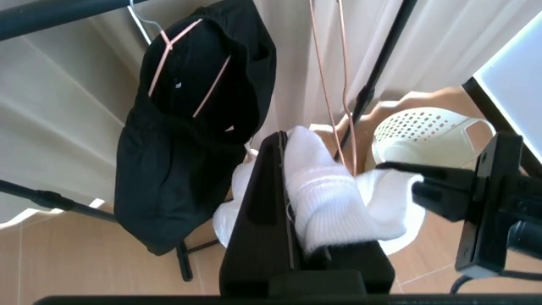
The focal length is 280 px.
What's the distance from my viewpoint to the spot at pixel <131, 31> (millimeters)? 625
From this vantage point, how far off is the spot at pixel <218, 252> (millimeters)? 1348
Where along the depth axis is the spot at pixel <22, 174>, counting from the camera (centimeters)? 101.8
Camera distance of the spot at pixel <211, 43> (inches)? 18.7
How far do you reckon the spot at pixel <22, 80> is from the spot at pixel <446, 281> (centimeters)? 165.2
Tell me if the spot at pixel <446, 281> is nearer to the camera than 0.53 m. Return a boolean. false
